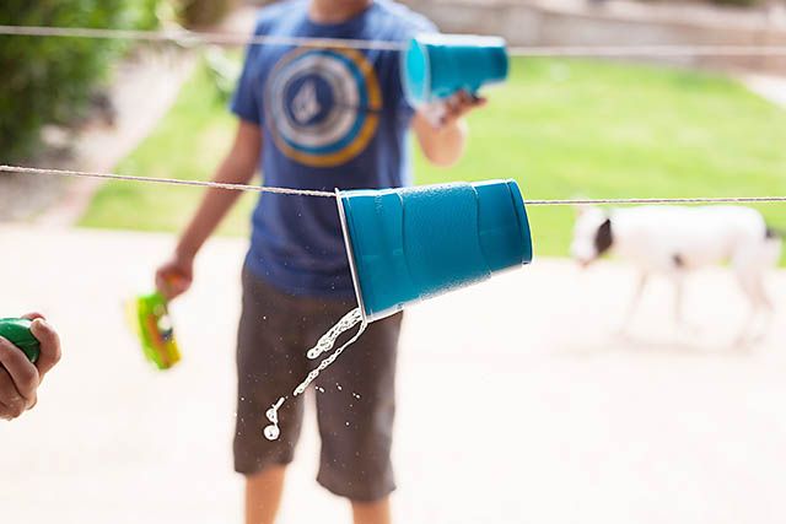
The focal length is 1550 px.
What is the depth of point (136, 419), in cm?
326.5
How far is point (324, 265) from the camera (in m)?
2.370
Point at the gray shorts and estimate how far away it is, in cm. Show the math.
Location: (335, 392)
Opposite edges: (247, 269), (380, 497)
Size in the image = √((380 − 247)² + (497 − 269)²) = 264 px
Physical size ≈ 40.8 cm
Depth = focal length × physical size / size in the image = 1550 × 40.8 / 264 = 239.5 cm
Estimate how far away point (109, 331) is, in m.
3.521
